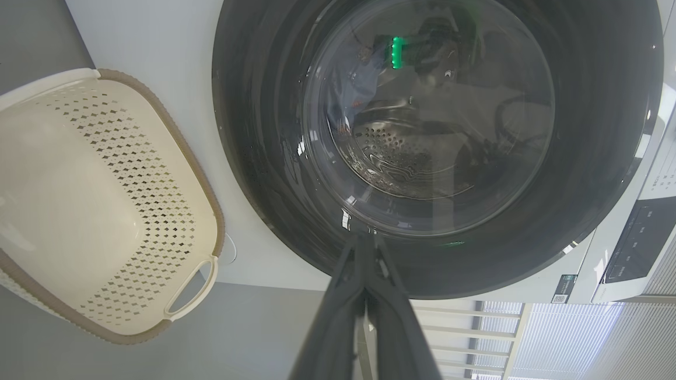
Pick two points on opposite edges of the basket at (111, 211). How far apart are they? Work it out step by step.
True size ≈ 29.2 cm
Endpoints: (111, 71), (111, 341)
Size in the image = 341 - 71 = 270 px
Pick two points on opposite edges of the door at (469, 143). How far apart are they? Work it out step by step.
True size ≈ 44.1 cm
Endpoints: (223, 143), (636, 143)
Size in the image = 636 - 223 = 413 px
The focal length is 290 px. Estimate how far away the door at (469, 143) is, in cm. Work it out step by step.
Depth = focal length · true size / size in the image = 290 · 44.1 / 413 = 31.0 cm
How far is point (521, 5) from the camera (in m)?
0.26
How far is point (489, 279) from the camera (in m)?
0.37
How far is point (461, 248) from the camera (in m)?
0.38
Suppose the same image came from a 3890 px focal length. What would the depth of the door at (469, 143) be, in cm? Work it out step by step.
Depth = focal length · true size / size in the image = 3890 · 44.1 / 413 = 415.4 cm
